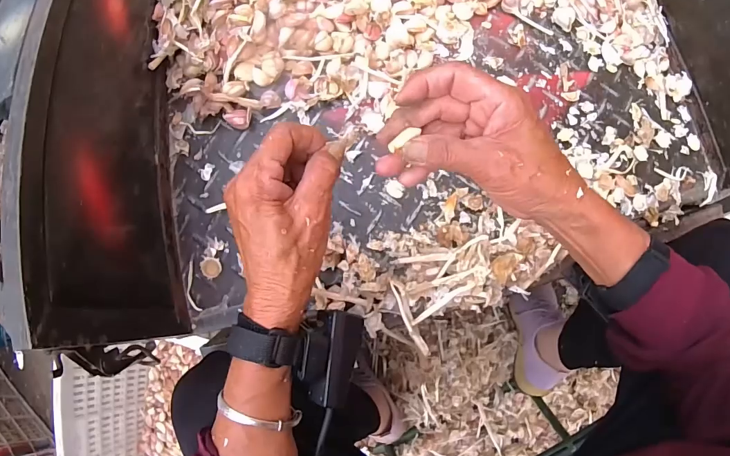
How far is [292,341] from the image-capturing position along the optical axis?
278mm

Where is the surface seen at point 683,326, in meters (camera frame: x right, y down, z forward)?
(0.225, 0.075, 0.240)

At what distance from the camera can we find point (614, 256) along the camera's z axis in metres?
0.259

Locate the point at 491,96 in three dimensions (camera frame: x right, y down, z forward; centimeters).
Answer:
(7.7, -8.3, 25.0)

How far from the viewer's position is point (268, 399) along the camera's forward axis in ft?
0.881

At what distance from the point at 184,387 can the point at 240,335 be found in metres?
0.134

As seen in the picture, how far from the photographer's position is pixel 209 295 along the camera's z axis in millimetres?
421

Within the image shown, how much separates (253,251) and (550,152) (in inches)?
7.91

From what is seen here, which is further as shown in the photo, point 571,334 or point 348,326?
point 571,334

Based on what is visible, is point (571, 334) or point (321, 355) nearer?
point (321, 355)

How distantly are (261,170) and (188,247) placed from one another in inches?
8.66

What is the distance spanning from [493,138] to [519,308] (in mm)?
542

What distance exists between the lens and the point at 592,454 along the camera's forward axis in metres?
0.337

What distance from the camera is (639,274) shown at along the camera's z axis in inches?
9.77

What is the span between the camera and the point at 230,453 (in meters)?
0.258

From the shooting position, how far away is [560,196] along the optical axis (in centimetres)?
25.5

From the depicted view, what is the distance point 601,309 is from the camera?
0.306m

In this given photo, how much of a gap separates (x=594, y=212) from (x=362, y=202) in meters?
0.237

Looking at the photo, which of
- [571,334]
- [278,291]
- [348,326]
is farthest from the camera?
[571,334]

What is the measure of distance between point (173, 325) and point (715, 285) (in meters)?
0.479

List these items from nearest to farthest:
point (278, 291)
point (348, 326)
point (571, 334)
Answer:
1. point (278, 291)
2. point (348, 326)
3. point (571, 334)

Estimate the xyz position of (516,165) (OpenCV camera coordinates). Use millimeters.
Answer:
(93, -39, 251)
